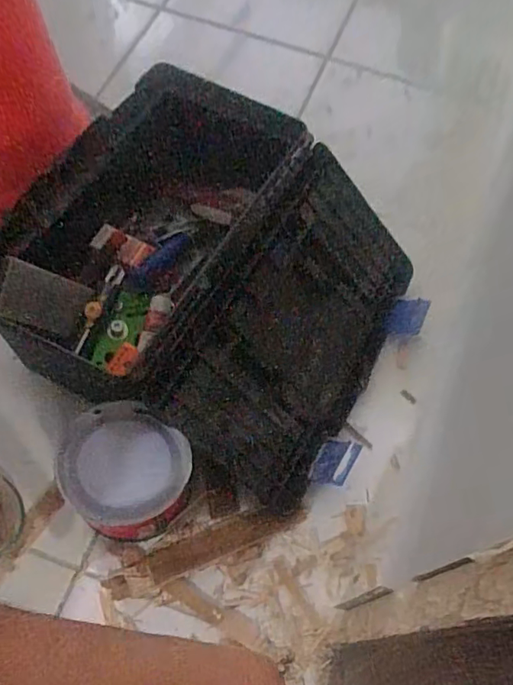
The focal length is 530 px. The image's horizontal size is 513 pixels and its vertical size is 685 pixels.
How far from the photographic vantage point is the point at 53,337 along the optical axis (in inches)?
23.77

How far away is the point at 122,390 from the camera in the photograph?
53.2 centimetres

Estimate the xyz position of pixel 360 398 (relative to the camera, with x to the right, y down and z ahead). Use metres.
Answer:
(0.125, 0.078, 0.642)

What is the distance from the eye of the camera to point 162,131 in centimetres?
68.9

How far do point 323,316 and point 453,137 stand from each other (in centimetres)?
45.0

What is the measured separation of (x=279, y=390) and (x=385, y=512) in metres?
0.183

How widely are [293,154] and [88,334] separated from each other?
306 millimetres

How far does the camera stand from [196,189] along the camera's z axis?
735 mm

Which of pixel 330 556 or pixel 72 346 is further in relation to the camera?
pixel 72 346

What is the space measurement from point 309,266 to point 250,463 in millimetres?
246

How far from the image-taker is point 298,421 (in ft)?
1.891

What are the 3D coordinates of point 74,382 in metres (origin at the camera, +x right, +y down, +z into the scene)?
(-0.218, 0.058, 0.630)

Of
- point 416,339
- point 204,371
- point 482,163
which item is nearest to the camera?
point 204,371

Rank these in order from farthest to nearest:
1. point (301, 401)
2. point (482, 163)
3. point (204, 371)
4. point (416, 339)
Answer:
point (482, 163), point (416, 339), point (301, 401), point (204, 371)

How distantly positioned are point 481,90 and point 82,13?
0.681 metres

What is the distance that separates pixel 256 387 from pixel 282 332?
75 millimetres

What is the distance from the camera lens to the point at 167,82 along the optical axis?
683 mm

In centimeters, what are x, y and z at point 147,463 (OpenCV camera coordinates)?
(-10.7, 12.6, 50.2)

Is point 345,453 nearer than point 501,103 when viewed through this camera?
Yes

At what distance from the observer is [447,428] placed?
0.636 m

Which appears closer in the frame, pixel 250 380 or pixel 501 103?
pixel 250 380

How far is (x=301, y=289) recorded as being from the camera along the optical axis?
2.083 feet

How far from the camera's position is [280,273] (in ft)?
2.005
